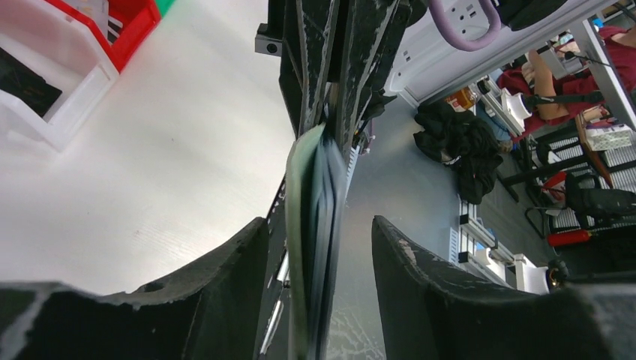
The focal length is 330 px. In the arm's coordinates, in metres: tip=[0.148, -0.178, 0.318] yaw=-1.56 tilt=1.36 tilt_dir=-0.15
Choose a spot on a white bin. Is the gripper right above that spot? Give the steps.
White bin: pixel (47, 39)
Spot straight below the gripper: (163, 287)
Error right in the picture ≈ -0.174 m
Error up in the picture ≈ 0.247 m
Picture right, in the arm's axes = (cos(yaw), sin(yaw)) = (cos(-1.56), sin(-1.56)) = (0.011, -1.000)
Picture up, in the arm's axes = (-sin(yaw), cos(yaw)) = (1.000, 0.011)
Move = error right * picture right + error up * picture up = -0.174 * (0.011, -1.000) + 0.247 * (1.000, 0.011) = (0.245, 0.177) m
Goal = tip + move = (0.148, -0.178) + (0.245, 0.177) = (0.393, -0.001) m
Length of the move = sqrt(0.245^2 + 0.177^2) = 0.302 m
Lined up (within 0.02 m)? 0.302 >= 0.02, so no
